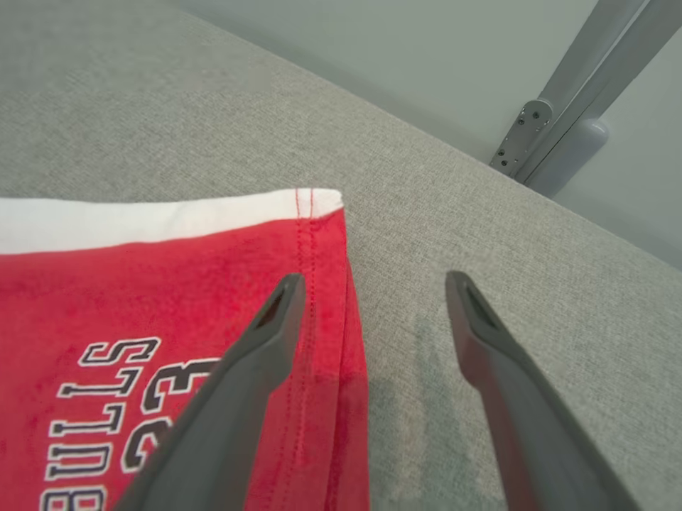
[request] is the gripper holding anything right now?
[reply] no, its jaws are open and empty
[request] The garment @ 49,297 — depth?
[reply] 135 mm
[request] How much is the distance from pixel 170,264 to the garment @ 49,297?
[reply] 44 mm
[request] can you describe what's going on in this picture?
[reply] a red piece of fabric with a white edge and white lettering reading "bulls" and "23" lies on a speckled grey surface. two dark gripper fingers reach in from the bottom, with the left one over the fabric. a grey metal frame piece with a screwed-on bracket is at the top right.
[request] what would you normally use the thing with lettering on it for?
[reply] it looks like a sports jersey or similar clothing, so you'd wear it.
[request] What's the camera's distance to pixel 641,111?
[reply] 344 mm
